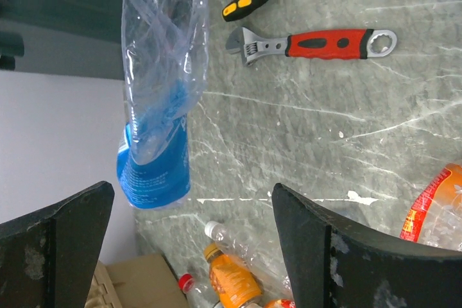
Question: Which way should the dark green bin at x=45, y=36 be pushed to move it toward the middle of the photo, right or left?
Answer: right

Question: If the hand sits mid-frame, which side of it, right or left, has less room to spare because of the dark green bin at x=45, y=36?
Answer: left

